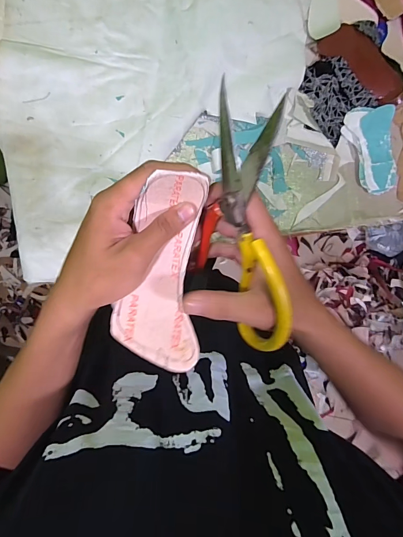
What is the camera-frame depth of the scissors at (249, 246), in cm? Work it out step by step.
Opposite edges: (273, 111), (278, 349)
Actual size across the view ≈ 19.4 cm
Size in the image = √((278 − 273)² + (349 − 111)²) = 238 px
Focal length ≈ 330 px
Depth = focal length × actual size / size in the image = 330 × 19.4 / 238 = 26.9 cm
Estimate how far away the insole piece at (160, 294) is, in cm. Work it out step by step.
Opposite edges: (164, 169), (153, 364)
Actual size across the view ≈ 15.1 cm
Size in the image = √((164 − 153)² + (364 − 169)²) = 195 px
Depth = focal length × actual size / size in the image = 330 × 15.1 / 195 = 25.6 cm
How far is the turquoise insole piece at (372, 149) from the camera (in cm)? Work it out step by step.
Opposite edges: (368, 108), (369, 193)
Actual size across the view ≈ 17.7 cm
Size in the image = √((369 − 368)² + (193 − 108)²) = 85 px
Depth = focal length × actual size / size in the image = 330 × 17.7 / 85 = 68.7 cm
